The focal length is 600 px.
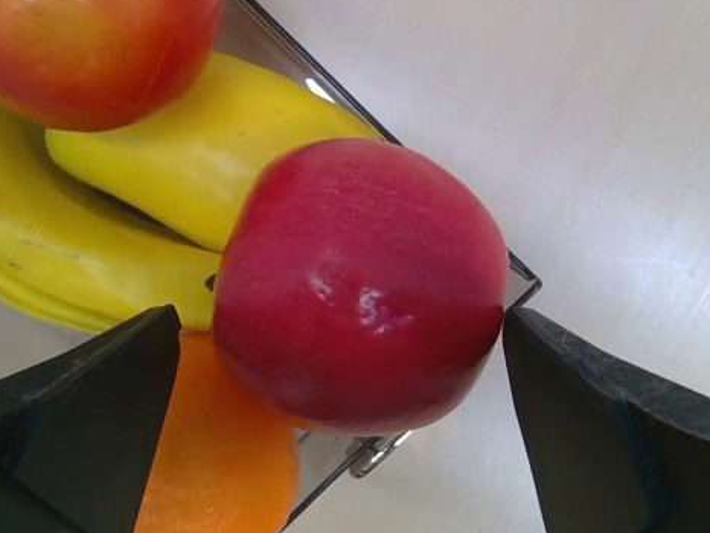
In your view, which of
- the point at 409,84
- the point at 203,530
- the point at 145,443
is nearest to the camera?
the point at 145,443

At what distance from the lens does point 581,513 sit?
0.10m

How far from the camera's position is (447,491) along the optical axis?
0.27 m

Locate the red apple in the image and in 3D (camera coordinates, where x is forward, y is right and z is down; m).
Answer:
(360,279), at (0.132, 0.001, 0.003)

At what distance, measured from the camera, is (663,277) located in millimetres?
248

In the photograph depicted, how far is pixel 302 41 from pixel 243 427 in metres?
0.15

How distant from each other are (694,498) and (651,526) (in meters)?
0.01

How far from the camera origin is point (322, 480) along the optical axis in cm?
26.8

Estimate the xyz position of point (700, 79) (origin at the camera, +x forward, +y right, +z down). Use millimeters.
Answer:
(236, 140, -76)

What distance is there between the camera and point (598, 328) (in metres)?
0.25

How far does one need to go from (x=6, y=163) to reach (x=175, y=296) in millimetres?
70

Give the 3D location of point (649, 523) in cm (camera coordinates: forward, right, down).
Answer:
(7.6, 3.8, 3.3)

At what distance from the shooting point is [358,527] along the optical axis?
0.890ft

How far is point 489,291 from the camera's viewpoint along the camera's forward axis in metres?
0.14

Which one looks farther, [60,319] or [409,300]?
[60,319]

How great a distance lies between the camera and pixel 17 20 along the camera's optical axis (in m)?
0.13

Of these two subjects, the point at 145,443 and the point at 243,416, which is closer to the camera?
the point at 145,443

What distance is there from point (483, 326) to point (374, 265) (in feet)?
0.10
